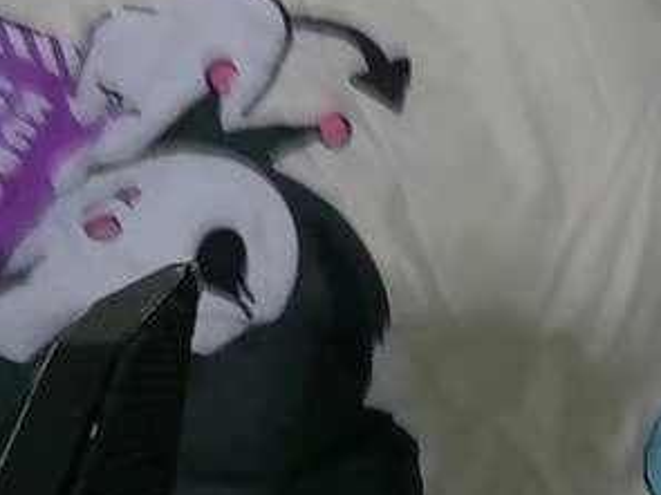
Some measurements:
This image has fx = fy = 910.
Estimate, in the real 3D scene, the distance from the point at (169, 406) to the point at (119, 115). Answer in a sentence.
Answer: The real-world distance between the point at (169, 406) and the point at (119, 115) is approximately 205 millimetres.
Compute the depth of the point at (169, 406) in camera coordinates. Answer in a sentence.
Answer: The camera is separated from the point at (169, 406) by 102 millimetres.
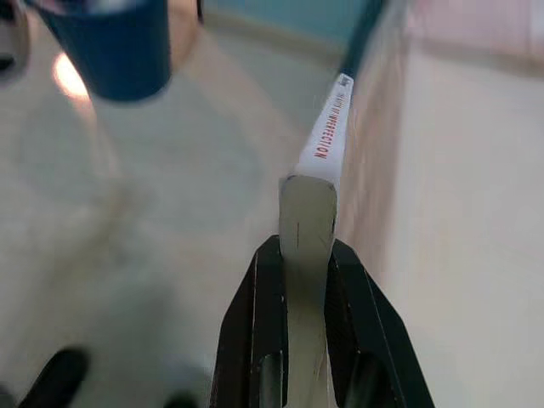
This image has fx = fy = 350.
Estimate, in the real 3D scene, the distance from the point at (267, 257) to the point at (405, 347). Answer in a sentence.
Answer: The real-world distance between the point at (267, 257) and the point at (405, 347) is approximately 36 millimetres.
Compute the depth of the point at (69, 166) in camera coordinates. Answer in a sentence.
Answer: The camera is separated from the point at (69, 166) by 824 millimetres.
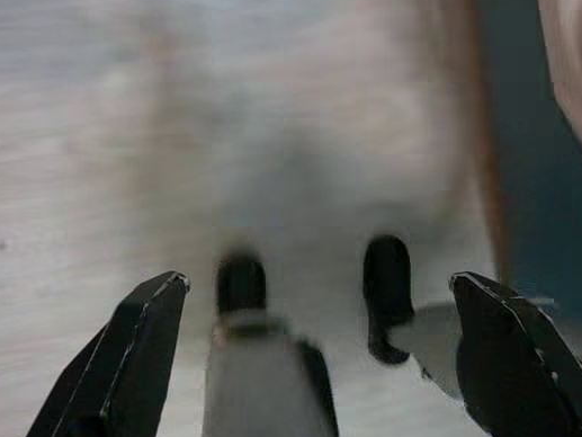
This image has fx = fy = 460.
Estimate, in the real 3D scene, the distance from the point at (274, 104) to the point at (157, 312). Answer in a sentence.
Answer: The real-world distance between the point at (274, 104) and the point at (157, 312) is approximately 551 millimetres.
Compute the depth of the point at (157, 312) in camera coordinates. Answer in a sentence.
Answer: The camera is separated from the point at (157, 312) by 94 millimetres.
